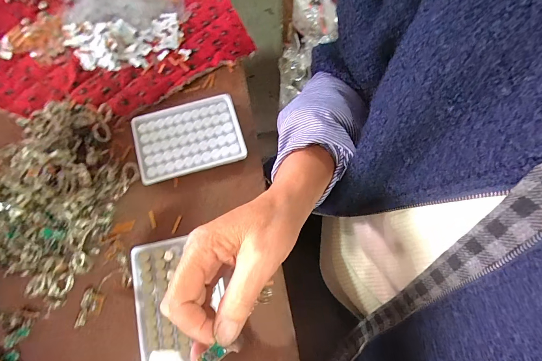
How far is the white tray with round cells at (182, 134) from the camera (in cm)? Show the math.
Opposite edges: (135, 154), (240, 126)
Actual span ≈ 13.8 cm
Span in the image = √((240 - 135)² + (154 - 126)²) = 109 px
Focal length ≈ 290 px
Depth = focal length × actual span / span in the image = 290 × 13.8 / 109 = 36.7 cm
